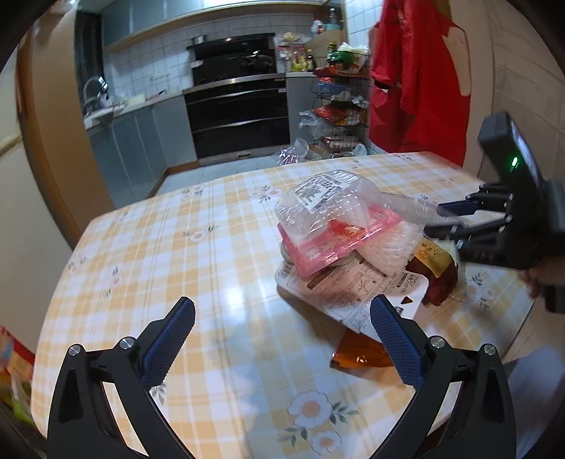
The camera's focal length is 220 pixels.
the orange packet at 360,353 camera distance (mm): 181
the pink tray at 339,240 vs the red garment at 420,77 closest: pink tray
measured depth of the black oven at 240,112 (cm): 168.0
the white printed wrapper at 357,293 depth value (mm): 211
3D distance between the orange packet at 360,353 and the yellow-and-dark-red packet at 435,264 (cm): 13.5
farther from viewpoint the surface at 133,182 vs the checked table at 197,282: surface at 133,182
